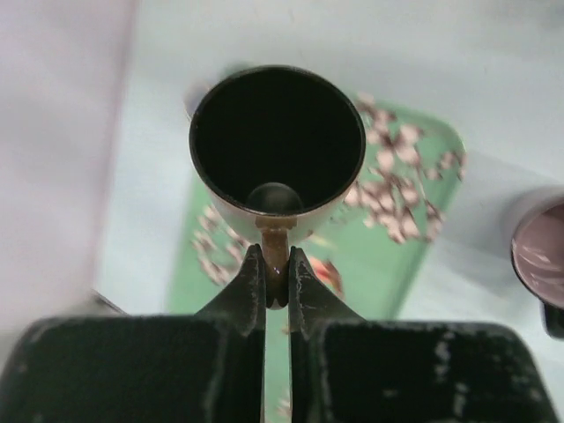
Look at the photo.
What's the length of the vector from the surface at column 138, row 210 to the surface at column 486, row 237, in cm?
48.8
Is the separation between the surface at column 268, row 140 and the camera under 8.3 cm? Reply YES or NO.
NO
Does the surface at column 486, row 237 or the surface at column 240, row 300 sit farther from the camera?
surface at column 486, row 237
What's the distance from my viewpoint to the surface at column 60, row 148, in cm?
48.5
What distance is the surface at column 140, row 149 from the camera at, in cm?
53.1
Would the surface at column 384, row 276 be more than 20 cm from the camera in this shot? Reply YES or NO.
YES
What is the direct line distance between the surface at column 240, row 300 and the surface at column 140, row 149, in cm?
50.6
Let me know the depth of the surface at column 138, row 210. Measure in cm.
55.4
